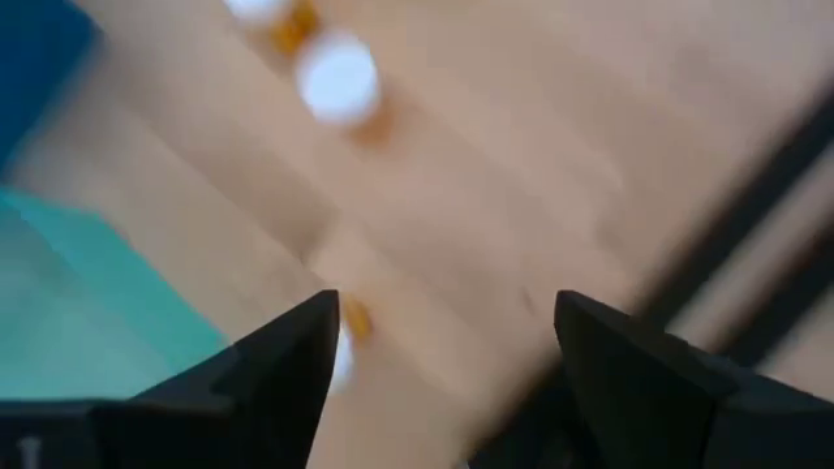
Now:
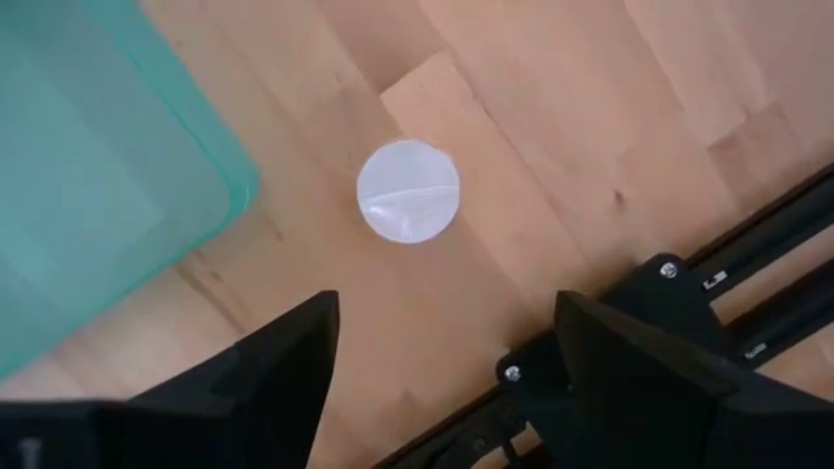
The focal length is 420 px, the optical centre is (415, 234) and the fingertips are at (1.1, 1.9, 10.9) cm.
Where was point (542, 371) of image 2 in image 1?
[511, 456]
